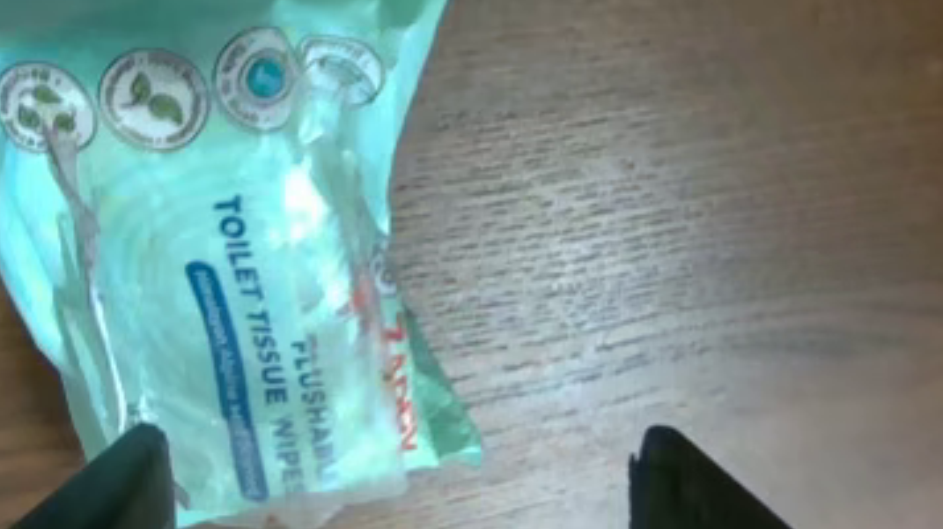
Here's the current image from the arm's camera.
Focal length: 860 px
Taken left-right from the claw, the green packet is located 2.7 centimeters to the left.
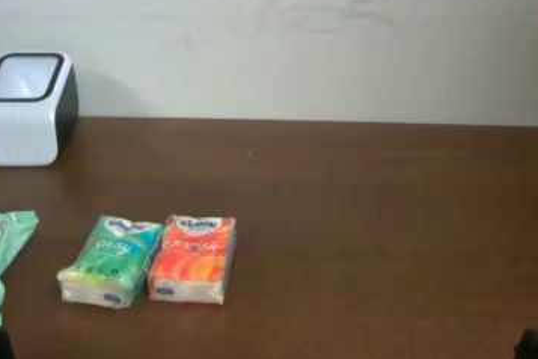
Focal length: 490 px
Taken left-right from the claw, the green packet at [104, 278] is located 10.1 centimeters to the left.
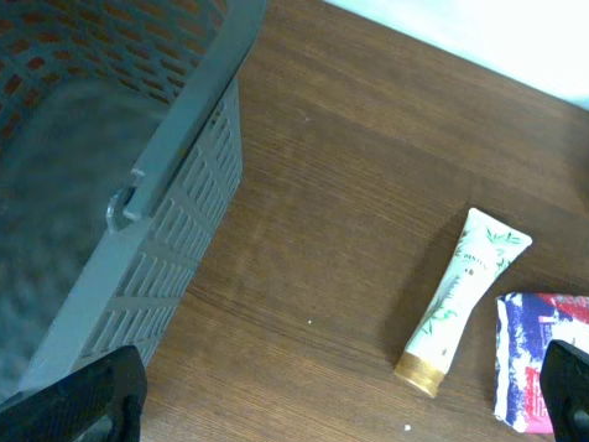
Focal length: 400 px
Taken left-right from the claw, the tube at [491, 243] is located 16.4 centimeters to the right.
